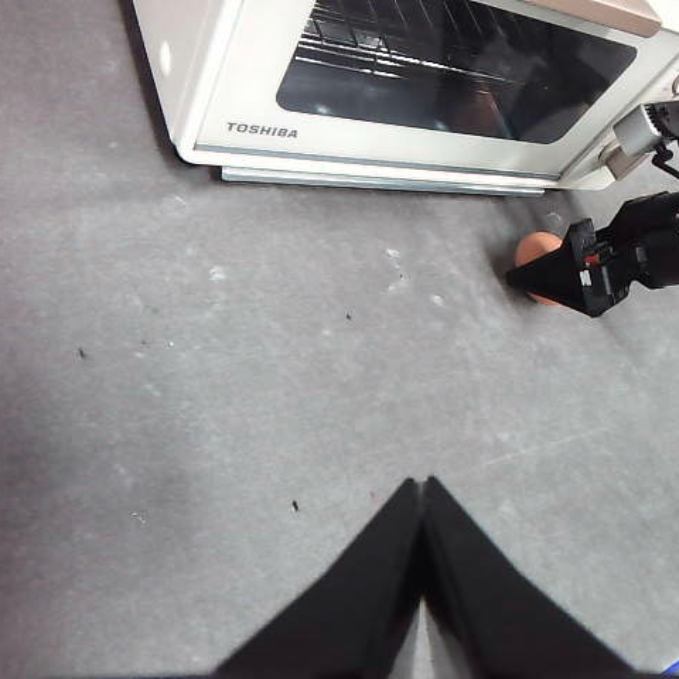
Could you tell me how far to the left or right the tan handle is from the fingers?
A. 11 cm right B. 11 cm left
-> A
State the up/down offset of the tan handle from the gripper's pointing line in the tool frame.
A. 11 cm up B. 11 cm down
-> A
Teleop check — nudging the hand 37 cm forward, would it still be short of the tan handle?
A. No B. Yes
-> A
